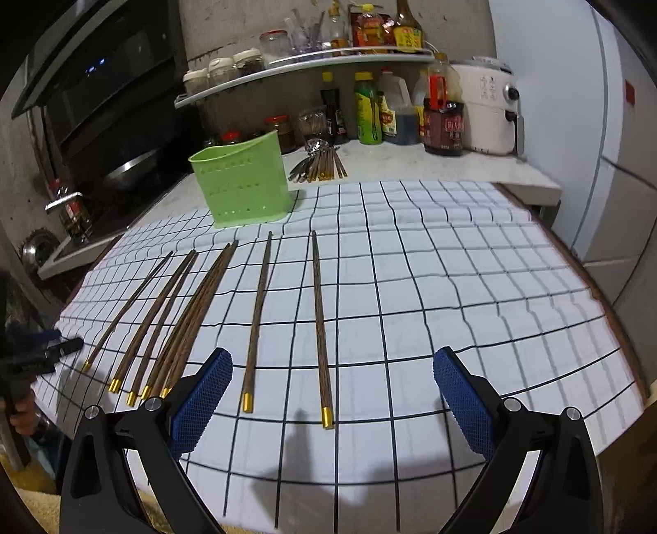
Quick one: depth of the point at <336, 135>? around 70.8 centimeters
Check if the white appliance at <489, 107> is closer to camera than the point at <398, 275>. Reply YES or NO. NO
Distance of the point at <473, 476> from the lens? around 11.1 centimeters
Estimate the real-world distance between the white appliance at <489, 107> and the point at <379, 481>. around 79.3 centimeters
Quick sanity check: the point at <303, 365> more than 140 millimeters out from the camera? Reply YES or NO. YES
